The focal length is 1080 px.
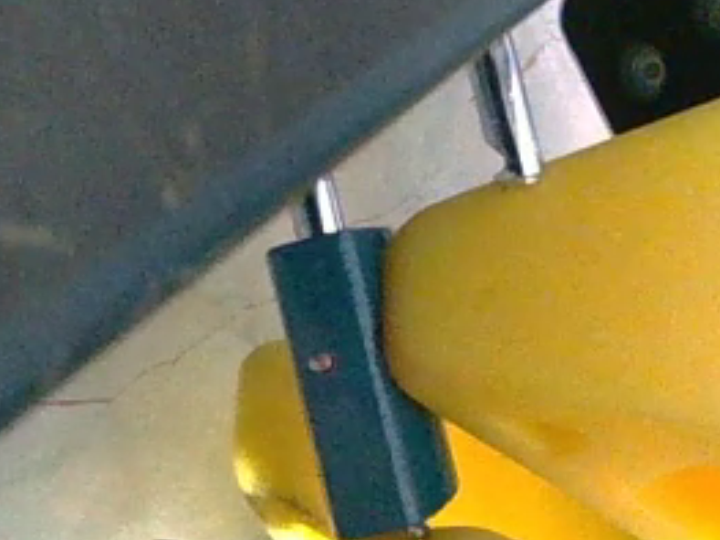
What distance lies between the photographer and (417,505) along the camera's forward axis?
0.291 feet

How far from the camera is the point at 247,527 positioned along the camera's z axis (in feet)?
0.47

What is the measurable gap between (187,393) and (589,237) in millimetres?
65

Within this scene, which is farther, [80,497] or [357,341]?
[80,497]

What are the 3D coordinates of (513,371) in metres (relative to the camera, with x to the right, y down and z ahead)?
(0.012, 0.008, 0.082)

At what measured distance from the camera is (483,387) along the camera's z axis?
0.08 metres

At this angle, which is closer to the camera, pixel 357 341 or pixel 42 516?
pixel 357 341

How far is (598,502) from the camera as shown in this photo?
88 mm

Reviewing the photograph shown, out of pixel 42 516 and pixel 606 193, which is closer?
pixel 606 193

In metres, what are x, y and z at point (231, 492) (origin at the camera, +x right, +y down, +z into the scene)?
(-0.016, 0.028, 0.140)

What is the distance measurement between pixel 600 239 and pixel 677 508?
0.02 m

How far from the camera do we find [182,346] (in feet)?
0.44

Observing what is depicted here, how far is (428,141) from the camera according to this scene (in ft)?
0.57

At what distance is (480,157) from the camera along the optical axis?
0.612ft

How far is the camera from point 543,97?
8.09 inches

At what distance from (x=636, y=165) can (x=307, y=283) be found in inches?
1.11

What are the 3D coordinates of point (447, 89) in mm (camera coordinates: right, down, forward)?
(15, -30, 178)

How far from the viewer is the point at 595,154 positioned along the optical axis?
8.7 centimetres

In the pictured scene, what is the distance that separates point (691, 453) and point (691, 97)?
101 mm

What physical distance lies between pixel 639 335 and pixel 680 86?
98mm

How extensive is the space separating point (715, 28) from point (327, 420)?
0.10m
